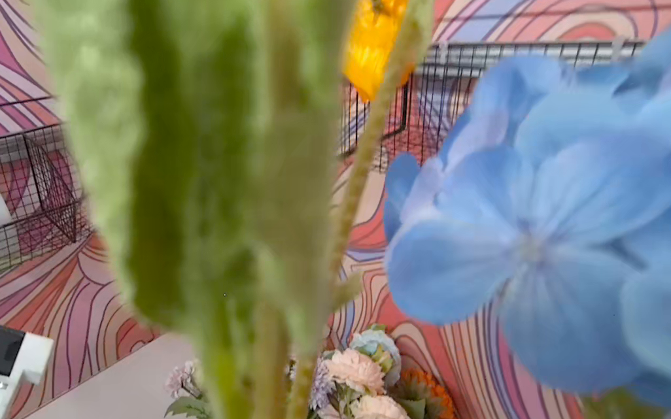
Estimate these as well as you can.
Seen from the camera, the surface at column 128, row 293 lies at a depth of 2.4 inches.
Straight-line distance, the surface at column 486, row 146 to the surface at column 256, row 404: 3.2 inches.
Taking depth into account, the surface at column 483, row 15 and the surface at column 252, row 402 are 21.2 inches apart.
